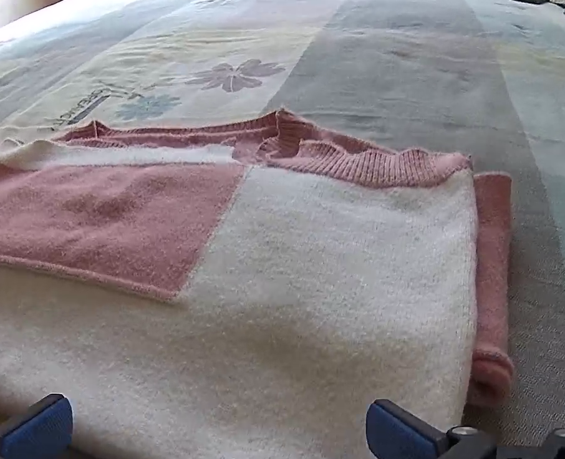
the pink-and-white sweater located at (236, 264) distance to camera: 0.235 metres
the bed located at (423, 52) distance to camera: 0.546 metres
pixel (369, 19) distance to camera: 0.684 metres
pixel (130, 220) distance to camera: 0.275 metres
